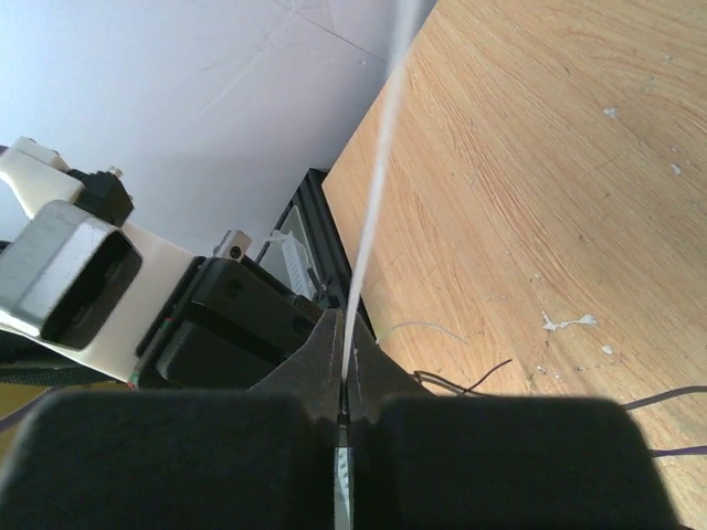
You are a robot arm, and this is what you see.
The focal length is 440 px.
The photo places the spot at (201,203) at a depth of 70.1 cm.
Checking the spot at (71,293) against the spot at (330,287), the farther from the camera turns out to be the spot at (330,287).
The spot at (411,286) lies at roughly 46.3 cm from the camera.
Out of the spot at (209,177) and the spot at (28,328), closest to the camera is the spot at (28,328).
